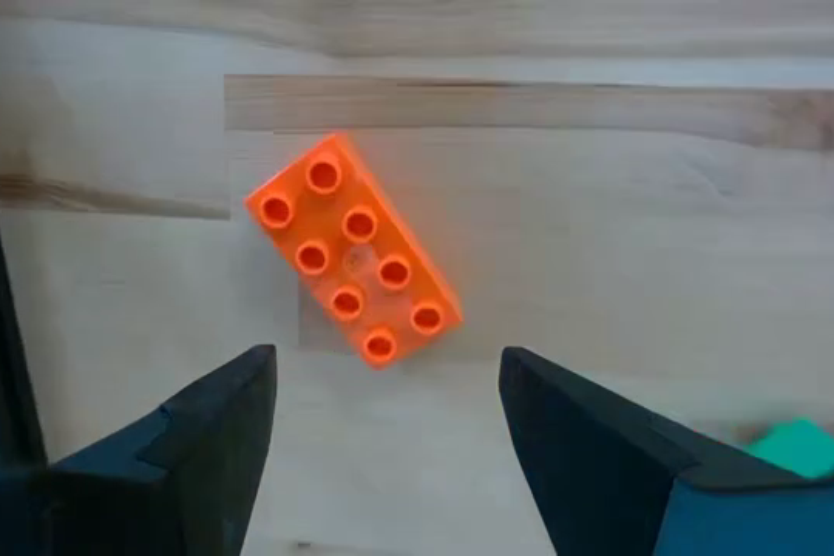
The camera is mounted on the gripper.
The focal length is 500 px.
The left/right gap between the gripper fingers and the orange-red block seen at x=354, y=271 measures one centimetre to the left.
Seen from the camera, the orange-red block seen at x=354, y=271 lies at a depth of fourteen centimetres.
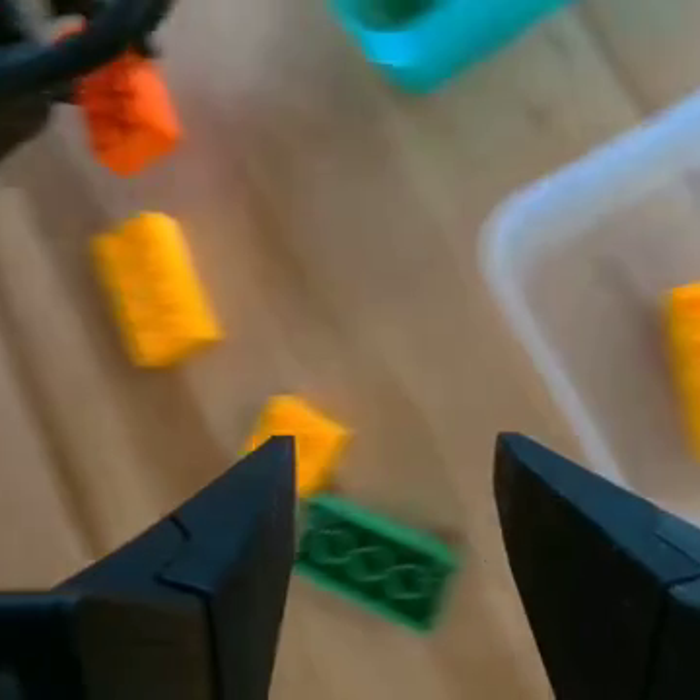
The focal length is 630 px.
The left/right gap between the gripper fingers and the longer yellow brick seen at x=156, y=288 measures nine centimetres to the left.
Seen from the camera, the longer yellow brick seen at x=156, y=288 lies at a depth of twenty-eight centimetres.
